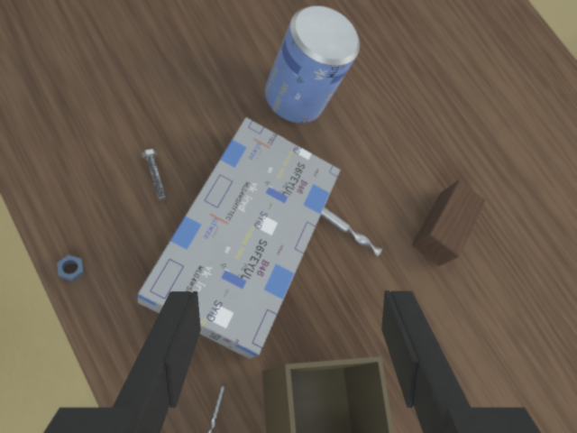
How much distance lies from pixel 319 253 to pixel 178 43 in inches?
11.49

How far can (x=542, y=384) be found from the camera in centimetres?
49.5

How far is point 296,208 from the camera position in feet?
1.45

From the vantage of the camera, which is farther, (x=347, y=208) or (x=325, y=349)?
(x=347, y=208)

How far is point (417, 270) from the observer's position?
50.3cm

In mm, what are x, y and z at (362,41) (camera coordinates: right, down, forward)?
(102, -239, 614)

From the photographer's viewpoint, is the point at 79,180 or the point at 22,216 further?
the point at 79,180

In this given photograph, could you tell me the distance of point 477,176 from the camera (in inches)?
22.95

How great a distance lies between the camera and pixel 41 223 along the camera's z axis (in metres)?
0.41

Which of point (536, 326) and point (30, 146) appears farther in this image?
point (536, 326)

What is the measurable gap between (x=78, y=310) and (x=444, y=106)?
0.51 m

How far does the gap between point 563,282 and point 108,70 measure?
59.0 cm

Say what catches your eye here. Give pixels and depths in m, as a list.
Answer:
- bin [327,397]: 0.419 m
- box [244,237]: 0.415 m
- bolt [154,172]: 0.445 m
- nut [70,261]: 0.394 m
- can [311,63]: 0.437 m

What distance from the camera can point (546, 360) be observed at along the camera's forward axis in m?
0.51

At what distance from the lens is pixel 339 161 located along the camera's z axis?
527 millimetres

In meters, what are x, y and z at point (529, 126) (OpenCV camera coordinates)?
(0.348, -0.129, 0.649)

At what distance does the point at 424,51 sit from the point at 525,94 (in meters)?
0.17

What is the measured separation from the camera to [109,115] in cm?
46.4
